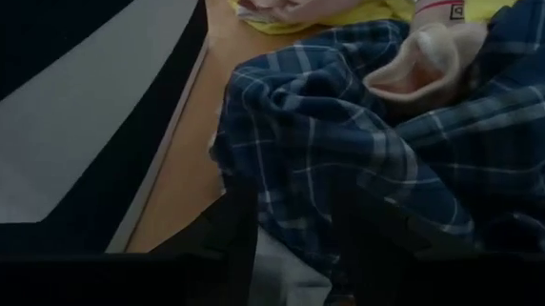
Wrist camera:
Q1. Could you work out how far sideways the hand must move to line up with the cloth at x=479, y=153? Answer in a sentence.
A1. Relative to the jaws, the side-to-side position of the cloth at x=479, y=153 is 89 mm right.

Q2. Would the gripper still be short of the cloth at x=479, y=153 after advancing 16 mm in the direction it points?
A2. yep

